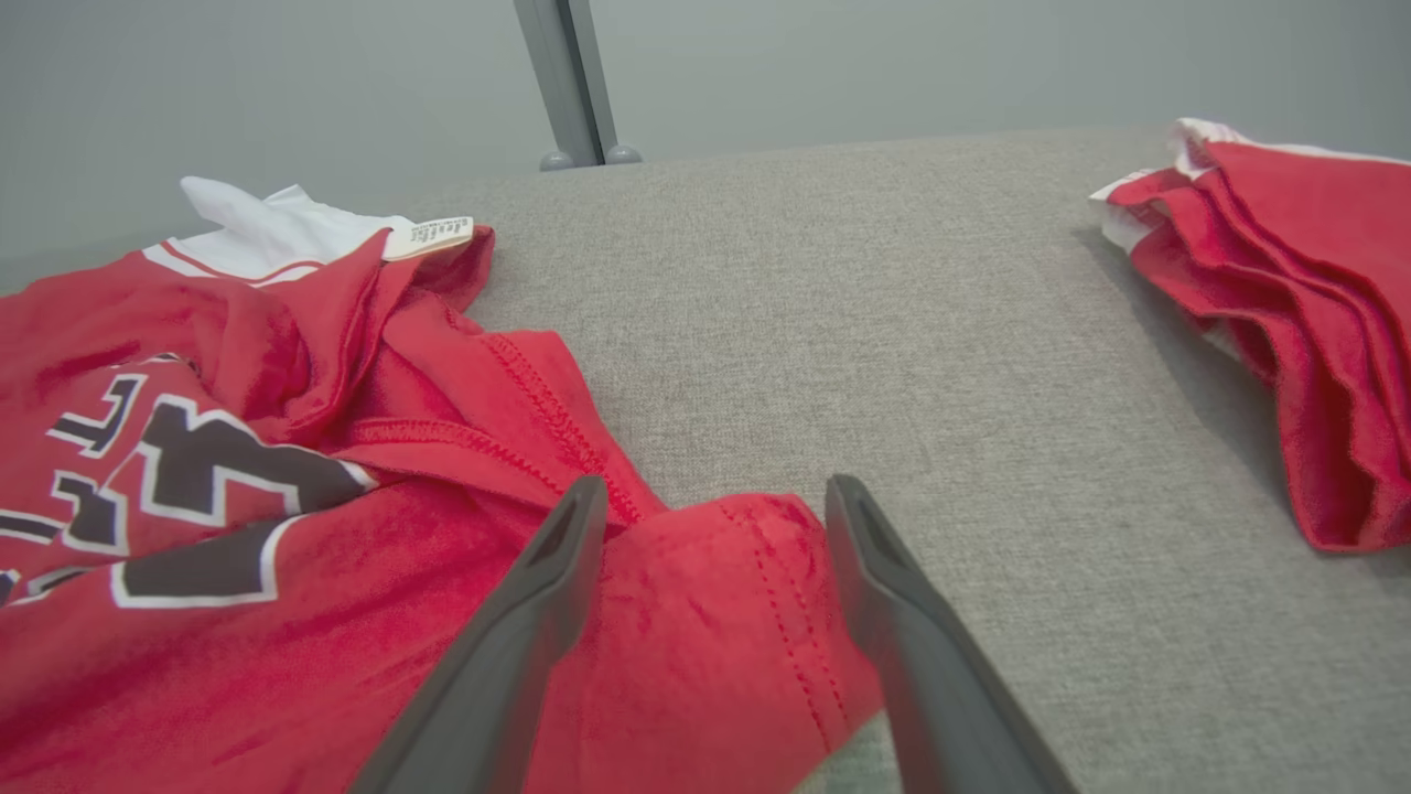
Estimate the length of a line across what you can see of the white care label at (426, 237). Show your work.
Actual size ≈ 3.0 cm
Endpoints: (385, 246), (471, 229)
Size in the image = √((471 − 385)² + (246 − 229)²) = 88 px
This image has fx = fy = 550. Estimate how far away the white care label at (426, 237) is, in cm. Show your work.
Distance = focal length × actual size / size in the image = 550 × 3.0 / 88 = 18.8 cm
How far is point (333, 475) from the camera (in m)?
0.128
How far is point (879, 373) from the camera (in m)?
0.170
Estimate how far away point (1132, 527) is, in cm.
13.3
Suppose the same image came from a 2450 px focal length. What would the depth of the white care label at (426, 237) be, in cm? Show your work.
Distance = focal length × actual size / size in the image = 2450 × 3.0 / 88 = 83.5 cm
